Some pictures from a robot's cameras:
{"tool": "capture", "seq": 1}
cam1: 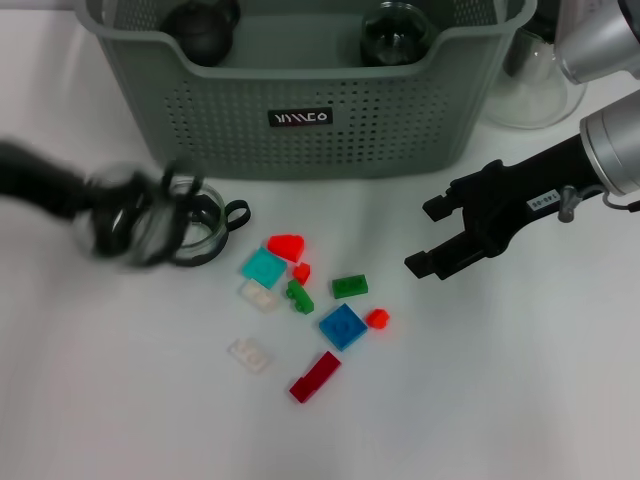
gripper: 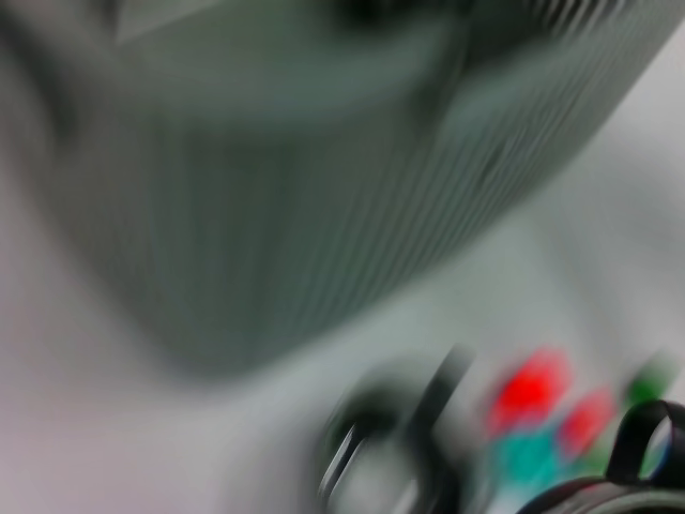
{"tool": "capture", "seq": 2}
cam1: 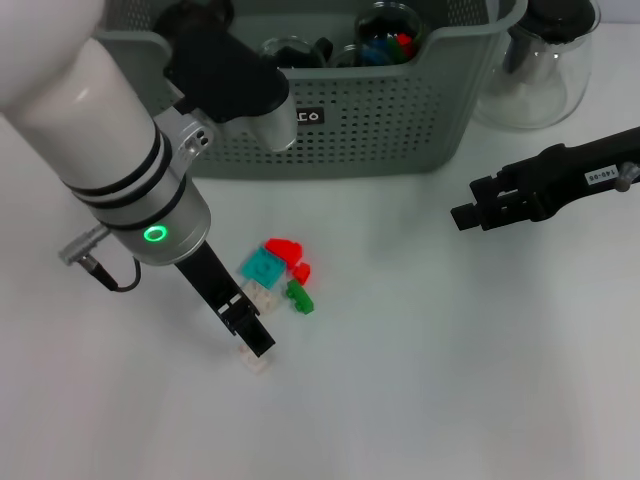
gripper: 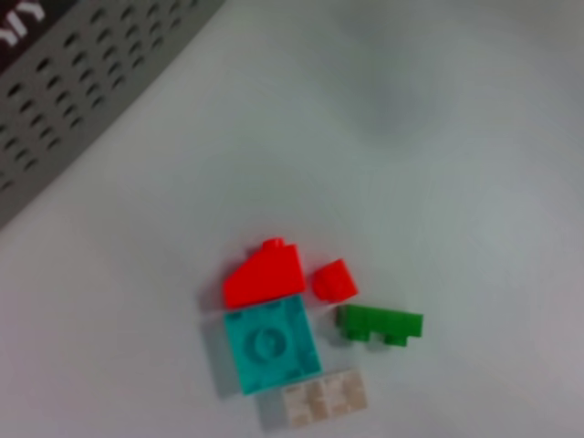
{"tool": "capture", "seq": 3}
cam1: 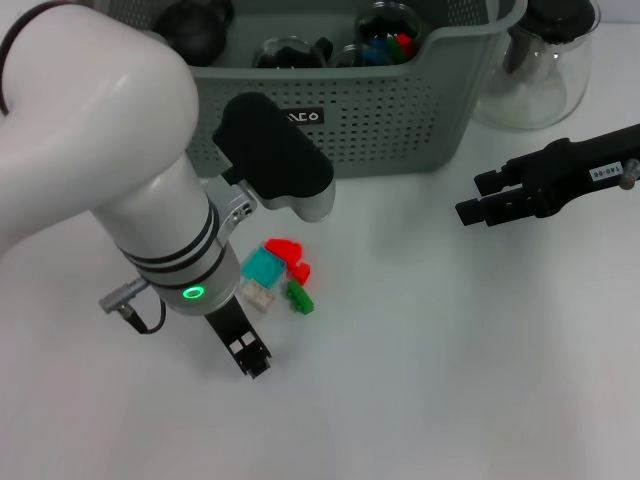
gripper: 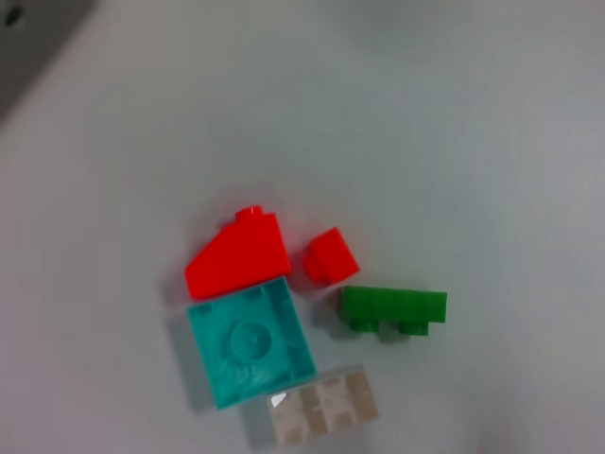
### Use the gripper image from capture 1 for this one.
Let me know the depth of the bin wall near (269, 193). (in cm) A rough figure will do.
~20 centimetres

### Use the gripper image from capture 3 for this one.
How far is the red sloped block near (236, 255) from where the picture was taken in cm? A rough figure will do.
~18 centimetres

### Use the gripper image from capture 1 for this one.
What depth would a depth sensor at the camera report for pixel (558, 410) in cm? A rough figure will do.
~37 centimetres

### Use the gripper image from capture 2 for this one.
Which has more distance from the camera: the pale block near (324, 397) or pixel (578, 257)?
Pixel (578, 257)

